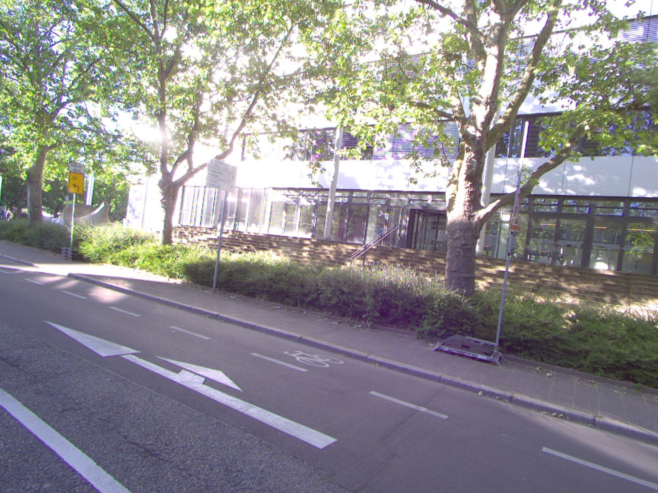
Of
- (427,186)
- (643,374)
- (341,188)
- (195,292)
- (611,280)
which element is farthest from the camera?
(341,188)

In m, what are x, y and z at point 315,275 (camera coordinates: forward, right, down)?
(10.17, -0.34, 0.69)

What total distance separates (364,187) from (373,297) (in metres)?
15.8

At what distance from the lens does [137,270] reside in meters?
13.6

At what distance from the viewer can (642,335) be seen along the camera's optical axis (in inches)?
281

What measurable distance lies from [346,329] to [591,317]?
4.80 meters

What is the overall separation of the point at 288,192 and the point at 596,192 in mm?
17511

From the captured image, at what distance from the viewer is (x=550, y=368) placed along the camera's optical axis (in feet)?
22.7

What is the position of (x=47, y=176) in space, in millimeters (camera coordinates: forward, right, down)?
(20931, -14259, -3391)

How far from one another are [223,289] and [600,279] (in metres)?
12.2

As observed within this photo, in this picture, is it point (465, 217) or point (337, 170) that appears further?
point (337, 170)

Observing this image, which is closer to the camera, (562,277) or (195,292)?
(195,292)

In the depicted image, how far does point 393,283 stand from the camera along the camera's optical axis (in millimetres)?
8952

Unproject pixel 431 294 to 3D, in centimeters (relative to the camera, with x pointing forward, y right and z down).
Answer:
(857, 218, 98)

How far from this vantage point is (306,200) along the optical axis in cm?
3218

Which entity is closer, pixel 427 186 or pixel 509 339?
pixel 509 339

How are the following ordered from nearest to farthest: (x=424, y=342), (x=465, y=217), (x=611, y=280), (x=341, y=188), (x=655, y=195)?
(x=424, y=342) < (x=465, y=217) < (x=611, y=280) < (x=655, y=195) < (x=341, y=188)

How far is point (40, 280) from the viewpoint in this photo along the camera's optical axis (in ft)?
34.3

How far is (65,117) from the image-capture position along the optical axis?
1734 cm

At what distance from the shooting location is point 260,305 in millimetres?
10288

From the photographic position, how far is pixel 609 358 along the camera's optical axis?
6695 millimetres

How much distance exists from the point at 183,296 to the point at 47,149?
571 inches

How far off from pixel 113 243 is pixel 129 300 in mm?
6570
